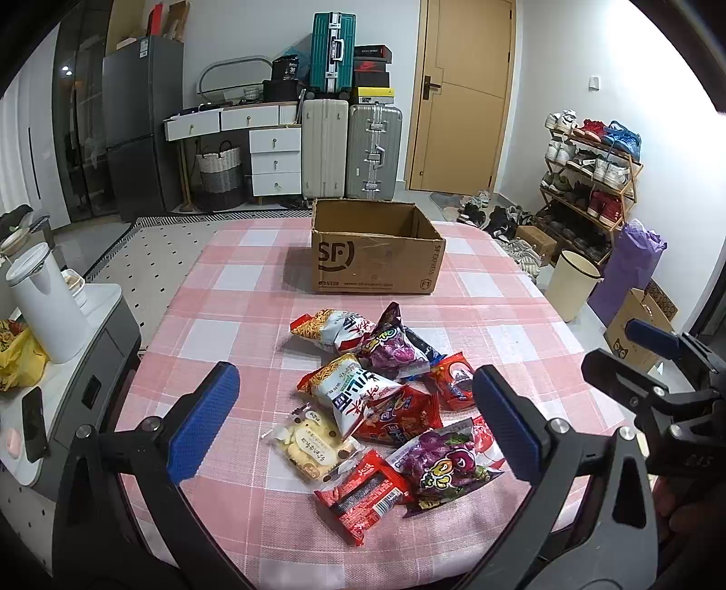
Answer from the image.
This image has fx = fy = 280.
Prompt: How far is the wooden door @ (461, 98) from me, looking through this camera, in centimetres? Round it. Write numbers in words.
Response: Two hundred eleven centimetres.

Prompt: Work out how far the wooden door @ (461, 98) is from the point at (311, 156). Use centimetres. Round it. Write numbers in words.
Response: One hundred sixty-four centimetres.

Prompt: how far away is the point at (393, 443) from the camera in this shot
Use centimetres. Round it. Write numbers in words.
Response: Twenty-eight centimetres.

Prompt: Estimate, in the real 3D scene, the distance from the point at (299, 521) to the point at (129, 233). Use centimetres. Round it. Write numbers in words.
Response: Two hundred thirty-two centimetres.

Prompt: is the camera less than 70 centimetres away from the point at (129, 233)
Response: No.

Prompt: I need to know: is the point at (299, 521) over 40 centimetres from the camera?
Response: No.

Prompt: Estimate the distance from the camera to the point at (540, 301). Use centimetres. Round it. Write numbers in words.
Response: Fifty centimetres.

Prompt: the point at (311, 156) further than 89 centimetres from cam
Response: Yes.

